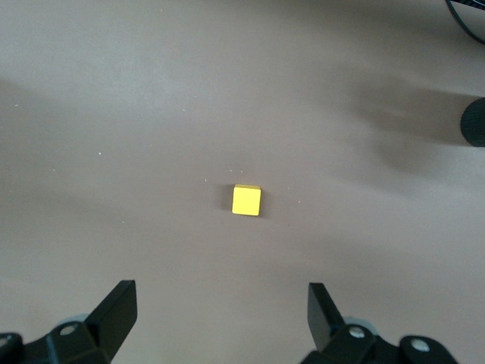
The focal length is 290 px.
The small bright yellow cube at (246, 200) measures 4.7 centimeters across.
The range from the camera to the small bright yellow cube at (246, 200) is 54.1 centimeters.
